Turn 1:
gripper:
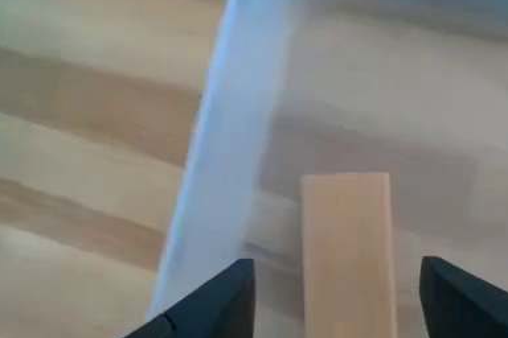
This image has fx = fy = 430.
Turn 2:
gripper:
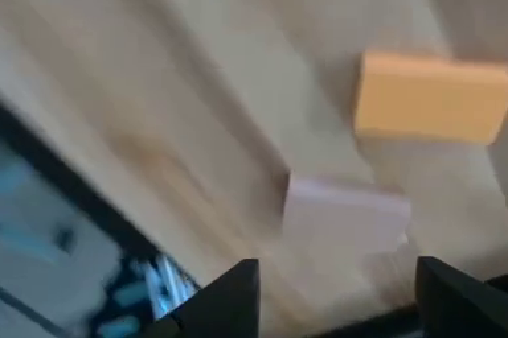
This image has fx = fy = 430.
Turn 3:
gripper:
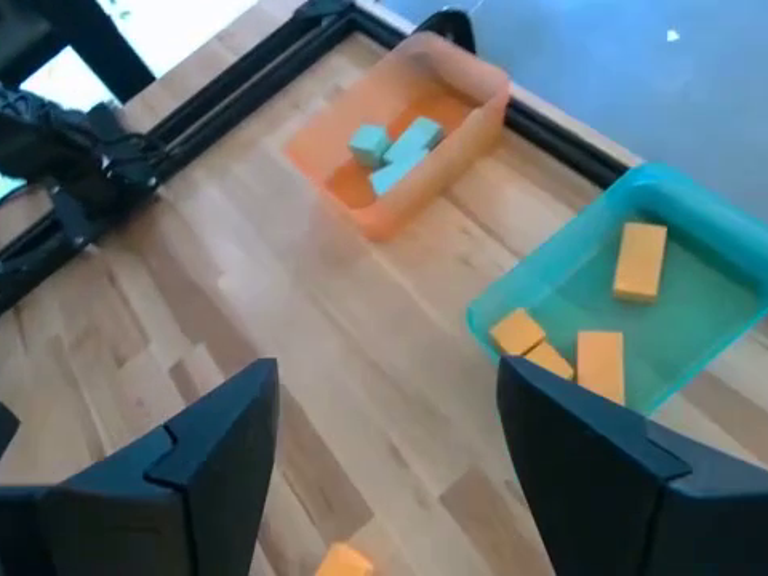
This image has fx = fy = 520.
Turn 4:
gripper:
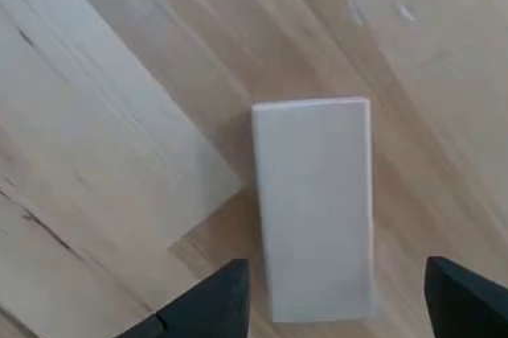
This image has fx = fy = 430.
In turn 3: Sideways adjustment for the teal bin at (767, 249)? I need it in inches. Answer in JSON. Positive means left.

{"left_in": -10.5}

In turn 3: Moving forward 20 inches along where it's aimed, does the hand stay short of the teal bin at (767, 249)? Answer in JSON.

{"estimate": false}

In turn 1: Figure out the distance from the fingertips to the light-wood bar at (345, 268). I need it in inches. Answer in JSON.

{"estimate_in": 1.4}

